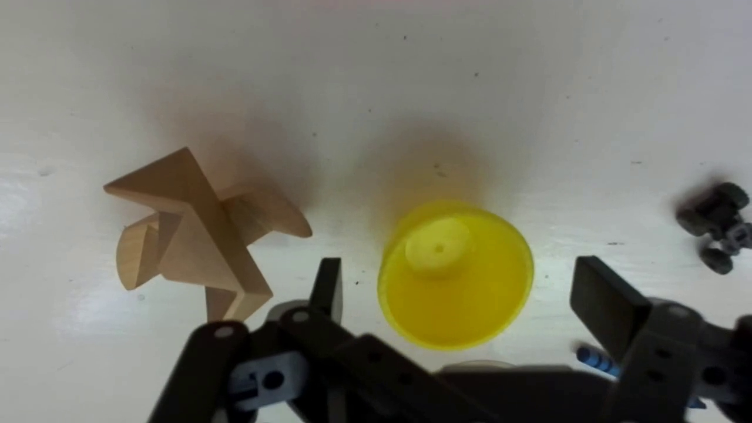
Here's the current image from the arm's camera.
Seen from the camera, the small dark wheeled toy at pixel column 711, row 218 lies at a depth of 186 mm.
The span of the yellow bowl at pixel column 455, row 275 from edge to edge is 57 mm.
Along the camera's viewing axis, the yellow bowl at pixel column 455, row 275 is 187 mm out.
